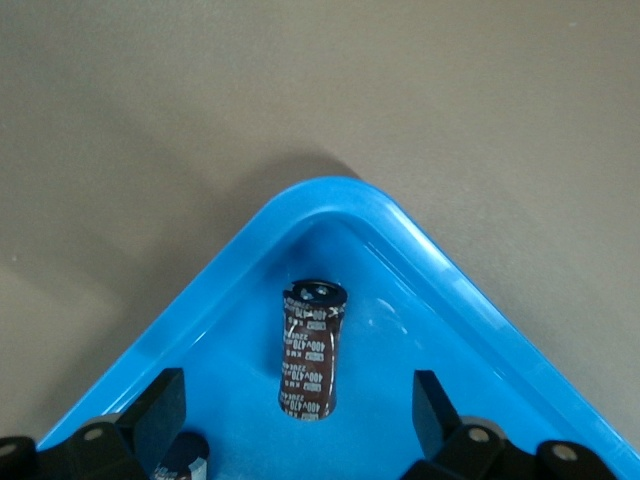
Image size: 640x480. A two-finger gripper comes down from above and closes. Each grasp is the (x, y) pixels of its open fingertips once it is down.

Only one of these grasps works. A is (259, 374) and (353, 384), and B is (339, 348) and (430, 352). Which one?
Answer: A

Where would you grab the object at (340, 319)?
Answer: [[261, 336], [356, 340]]

